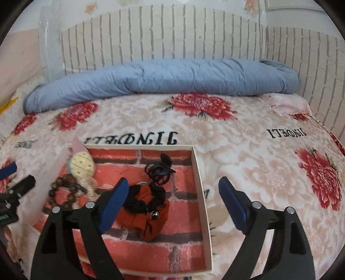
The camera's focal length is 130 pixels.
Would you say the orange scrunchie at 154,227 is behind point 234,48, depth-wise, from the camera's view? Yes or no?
no
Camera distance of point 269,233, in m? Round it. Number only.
0.14
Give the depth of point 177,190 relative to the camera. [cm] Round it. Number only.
23
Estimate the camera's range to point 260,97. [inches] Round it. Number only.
25
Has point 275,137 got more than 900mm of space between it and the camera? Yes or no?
no
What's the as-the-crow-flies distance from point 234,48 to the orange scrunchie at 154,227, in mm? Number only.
1249
